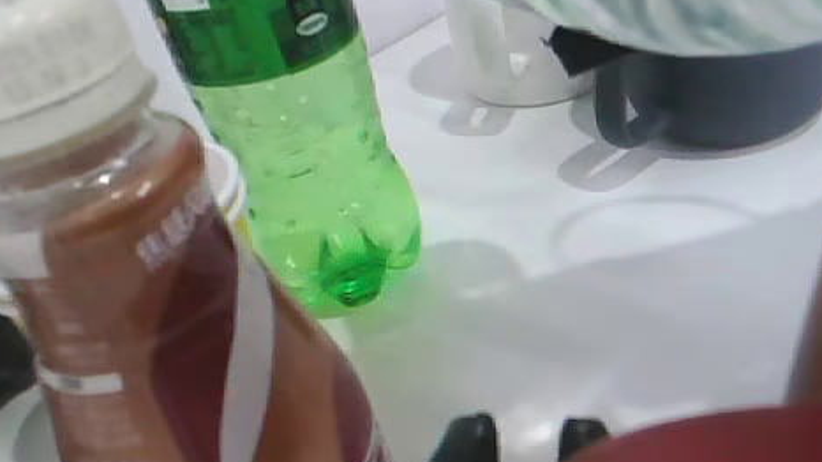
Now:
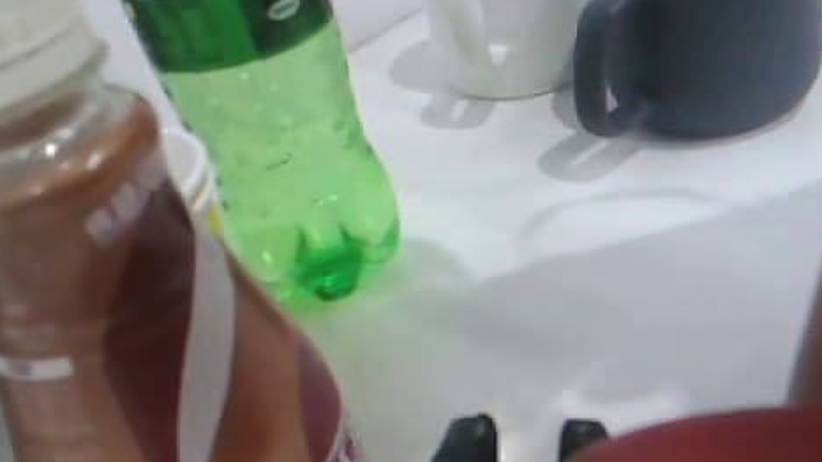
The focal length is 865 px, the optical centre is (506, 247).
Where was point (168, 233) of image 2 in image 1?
[213, 255]
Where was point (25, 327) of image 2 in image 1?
[78, 345]
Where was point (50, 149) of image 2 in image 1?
[104, 178]
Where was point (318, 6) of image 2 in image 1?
[345, 21]
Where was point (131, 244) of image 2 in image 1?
[178, 266]
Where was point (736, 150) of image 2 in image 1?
[753, 160]
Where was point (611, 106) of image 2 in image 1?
[630, 117]
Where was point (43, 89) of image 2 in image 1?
[99, 121]
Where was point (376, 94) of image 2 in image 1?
[397, 100]
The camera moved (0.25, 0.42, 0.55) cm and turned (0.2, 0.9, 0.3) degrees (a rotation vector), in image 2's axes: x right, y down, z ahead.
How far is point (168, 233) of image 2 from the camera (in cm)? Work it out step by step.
Same point in image 1: (213, 255)
Lens distortion: small
Without the rotation = (213, 255) rotated by (-0.2, -0.9, -0.3) degrees = (198, 260)
Parallax in x = 198 - 168 = 30 px
Pixels from centre = 198 - 506 = -308 px
Depth = (focal length * move right - pixels from centre * move ahead) / parallax = (865 * 0.25 - (-308) * 0.55) / 30 = (216.25 - (-169.4)) / 30 = 385.65 / 30 = 12.9 cm
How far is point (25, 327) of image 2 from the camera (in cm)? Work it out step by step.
Same point in image 1: (78, 345)
Lens distortion: small
Without the rotation = (78, 345) rotated by (-0.2, -0.9, -0.3) degrees = (61, 351)
Parallax in x = 61 - 25 = 36 px
Pixels from centre = 61 - 506 = -445 px
Depth = (focal length * move right - pixels from centre * move ahead) / parallax = (865 * 0.25 - (-445) * 0.55) / 36 = (216.25 - (-244.75)) / 36 = 461 / 36 = 12.8 cm
